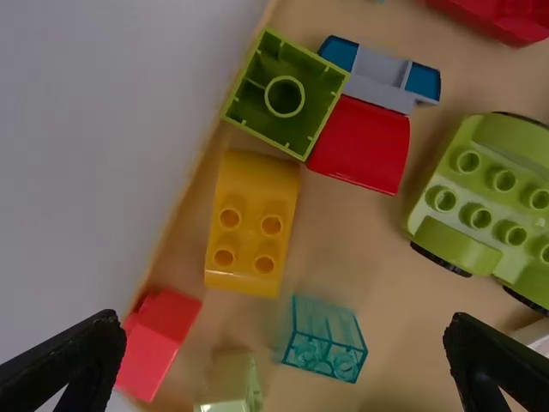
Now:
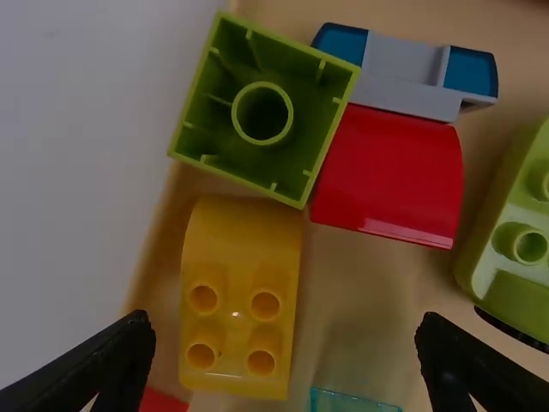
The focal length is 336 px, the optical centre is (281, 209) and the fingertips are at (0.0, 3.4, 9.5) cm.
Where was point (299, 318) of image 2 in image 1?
[290, 244]
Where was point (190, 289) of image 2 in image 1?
[220, 211]
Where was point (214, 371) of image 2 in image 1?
[230, 270]
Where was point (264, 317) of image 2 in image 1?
[270, 233]
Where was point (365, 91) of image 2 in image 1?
[352, 86]
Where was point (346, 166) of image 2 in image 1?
[335, 137]
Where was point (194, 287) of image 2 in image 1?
[223, 210]
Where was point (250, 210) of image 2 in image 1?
[264, 161]
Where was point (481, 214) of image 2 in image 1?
[419, 178]
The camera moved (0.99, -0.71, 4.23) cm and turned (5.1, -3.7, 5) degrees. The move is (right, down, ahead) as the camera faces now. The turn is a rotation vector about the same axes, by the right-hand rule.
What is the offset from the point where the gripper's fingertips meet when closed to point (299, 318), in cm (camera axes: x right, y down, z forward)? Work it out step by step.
Match in image 1: (290, 244)
Lens distortion: small
Without the rotation = (290, 244) rotated by (-5.1, 3.7, -5) degrees = (316, 273)
Disparity in y = 273 - 318 = -45 px
Pixels from centre = 273 - 209 = 64 px
Depth = (focal length * move down - pixels from centre * move ahead) / disparity = (336 * (-0.71) - 64 * 4.23) / (-45) = (-238.56 - 270.72) / (-45) = -509.28 / (-45) = 11.3 cm
Right of the camera = (x - centre x) * depth / focal length = (299 - 281) * 11.3 / 336 = 0.6 cm
Down from the camera = (y - centre y) * depth / focal length = (318 - 209) * 11.3 / 336 = 3.7 cm
Offset = (right, down, depth) - fingertips = (0.6, 3.7, 11.3) - (0.0, 3.4, 9.5) = (0.6, 0.3, 1.8) cm
Is that point where the fingertips would close? no
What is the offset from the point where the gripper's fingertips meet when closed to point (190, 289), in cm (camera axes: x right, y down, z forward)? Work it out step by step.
Match in image 1: (220, 211)
Lens distortion: small
Without the rotation = (220, 211) rotated by (-5.1, 3.7, -5) degrees = (244, 245)
Disparity in x = 244 - 190 = 54 px
Pixels from centre = 244 - 281 = -37 px
Depth = (focal length * move right - pixels from centre * move ahead) / disparity = (336 * 0.99 - (-37) * 4.23) / 54 = (332.64 - (-156.51)) / 54 = 489.15 / 54 = 9.1 cm
Right of the camera = (x - centre x) * depth / focal length = (190 - 281) * 9.1 / 336 = -2.5 cm
Down from the camera = (y - centre y) * depth / focal length = (289 - 209) * 9.1 / 336 = 2.2 cm
Offset = (right, down, depth) - fingertips = (-2.5, 2.2, 9.1) - (0.0, 3.4, 9.5) = (-2.5, -1.2, -0.4) cm
Is that point where the fingertips would close? maybe
